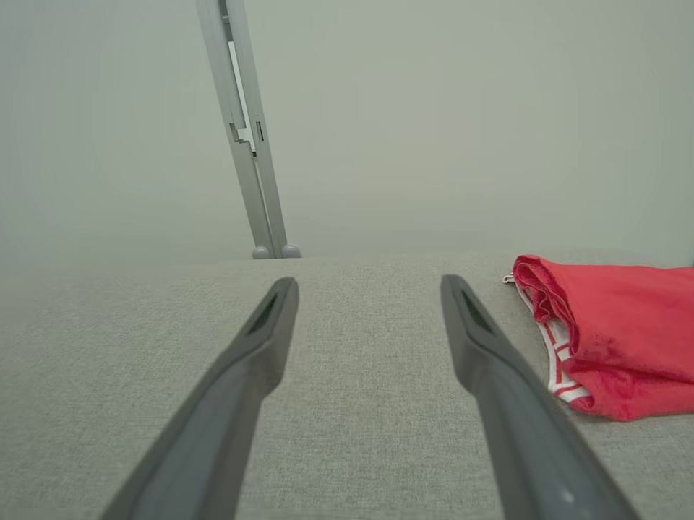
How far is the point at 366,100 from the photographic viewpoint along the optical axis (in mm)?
653

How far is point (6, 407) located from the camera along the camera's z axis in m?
0.27

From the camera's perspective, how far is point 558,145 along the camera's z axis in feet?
2.20

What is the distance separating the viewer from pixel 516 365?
0.245 ft

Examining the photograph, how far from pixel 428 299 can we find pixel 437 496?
0.19 meters

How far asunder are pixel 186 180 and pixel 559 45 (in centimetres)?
74.6

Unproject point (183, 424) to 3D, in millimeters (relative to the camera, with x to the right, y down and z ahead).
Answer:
(-29, 30, 64)

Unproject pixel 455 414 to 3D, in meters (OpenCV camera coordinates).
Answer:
(0.071, 0.102, 0.231)

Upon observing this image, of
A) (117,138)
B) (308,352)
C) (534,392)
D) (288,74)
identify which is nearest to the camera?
(534,392)

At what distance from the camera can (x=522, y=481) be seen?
58mm

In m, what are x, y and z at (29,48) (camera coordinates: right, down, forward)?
(-0.590, -0.394, 0.644)

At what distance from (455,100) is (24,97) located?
0.83 meters

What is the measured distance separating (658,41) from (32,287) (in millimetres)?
1035

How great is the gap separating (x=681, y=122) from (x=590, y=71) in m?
0.22

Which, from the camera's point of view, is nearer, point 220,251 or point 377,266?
point 377,266

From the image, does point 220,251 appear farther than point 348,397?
Yes

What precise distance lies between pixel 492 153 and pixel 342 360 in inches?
22.44

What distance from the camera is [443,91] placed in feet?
2.09

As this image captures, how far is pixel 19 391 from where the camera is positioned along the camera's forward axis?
0.928 ft

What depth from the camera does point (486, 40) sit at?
595 millimetres

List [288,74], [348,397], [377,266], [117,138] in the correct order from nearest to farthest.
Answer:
1. [348,397]
2. [377,266]
3. [288,74]
4. [117,138]

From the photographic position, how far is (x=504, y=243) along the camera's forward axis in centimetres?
76.3

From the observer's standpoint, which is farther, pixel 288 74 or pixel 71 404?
pixel 288 74
